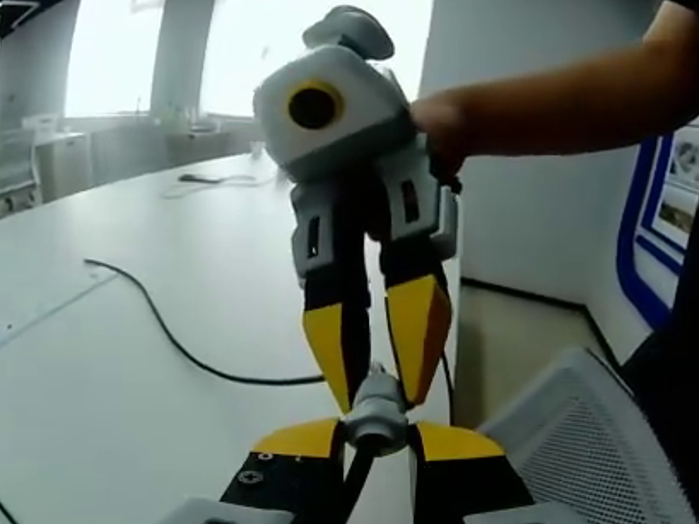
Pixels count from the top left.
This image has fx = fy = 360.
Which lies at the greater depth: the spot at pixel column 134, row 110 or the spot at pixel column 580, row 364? The spot at pixel column 134, row 110
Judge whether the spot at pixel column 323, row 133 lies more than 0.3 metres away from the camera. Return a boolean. False
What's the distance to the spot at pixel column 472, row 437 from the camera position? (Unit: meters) 0.089 metres
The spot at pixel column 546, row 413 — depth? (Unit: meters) 0.265 metres
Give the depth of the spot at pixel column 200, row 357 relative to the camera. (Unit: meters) 0.419 metres
